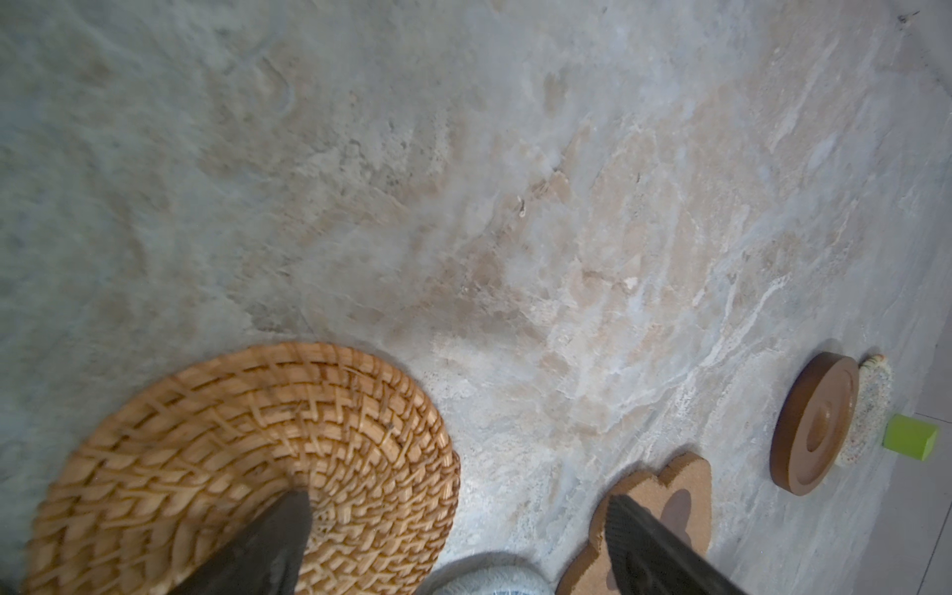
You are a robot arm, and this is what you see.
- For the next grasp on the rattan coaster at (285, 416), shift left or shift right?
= left
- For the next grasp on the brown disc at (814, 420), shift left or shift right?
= right
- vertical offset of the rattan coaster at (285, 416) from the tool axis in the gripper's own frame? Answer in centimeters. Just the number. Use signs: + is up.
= 2.4
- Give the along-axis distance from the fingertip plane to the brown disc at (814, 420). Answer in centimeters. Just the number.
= 13.6
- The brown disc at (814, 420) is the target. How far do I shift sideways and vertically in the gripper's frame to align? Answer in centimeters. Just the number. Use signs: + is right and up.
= [28.3, -9.8]
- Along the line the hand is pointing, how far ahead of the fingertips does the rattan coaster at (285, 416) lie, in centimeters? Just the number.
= 0.9
